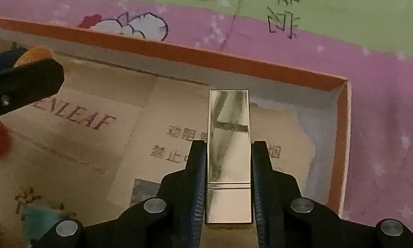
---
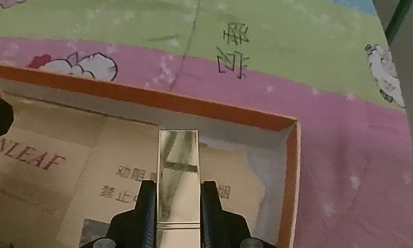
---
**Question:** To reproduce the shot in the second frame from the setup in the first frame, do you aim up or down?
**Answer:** up

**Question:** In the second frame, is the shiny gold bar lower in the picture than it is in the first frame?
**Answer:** yes

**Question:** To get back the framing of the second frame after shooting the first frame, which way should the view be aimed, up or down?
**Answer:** up

